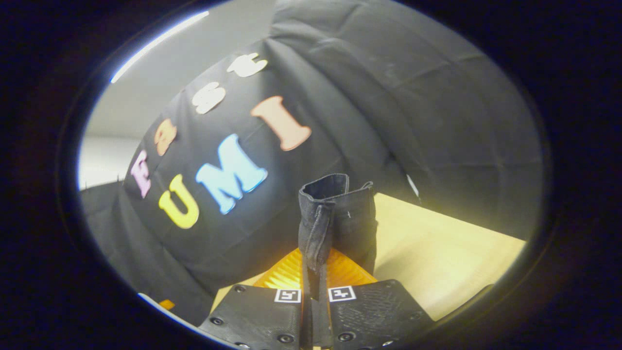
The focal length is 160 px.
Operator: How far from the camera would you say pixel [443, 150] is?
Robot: 451 millimeters
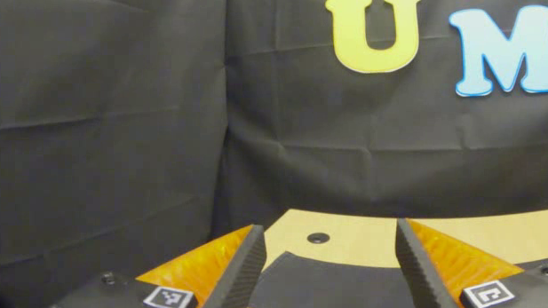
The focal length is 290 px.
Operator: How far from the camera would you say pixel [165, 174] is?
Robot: 1206 millimeters
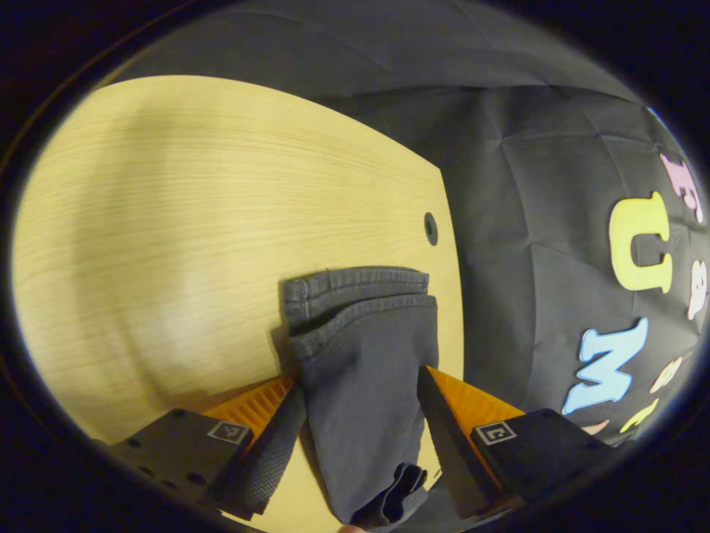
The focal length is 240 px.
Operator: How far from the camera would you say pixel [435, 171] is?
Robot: 541 millimeters
